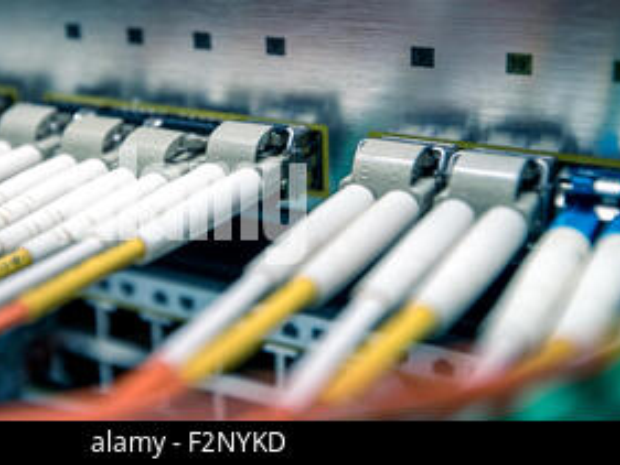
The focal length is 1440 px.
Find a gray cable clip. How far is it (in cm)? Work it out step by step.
Location: (499, 181)
Endpoints: (449, 175), (546, 186)
Apparent size = √((546 - 449)² + (186 - 175)²) = 98 px
True size ≈ 1.3 cm
Distance = focal length × true size / apparent size = 1440 × 1.3 / 98 = 19.1 cm
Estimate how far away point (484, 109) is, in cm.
19.7
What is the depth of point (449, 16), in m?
0.194
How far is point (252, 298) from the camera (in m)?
0.164
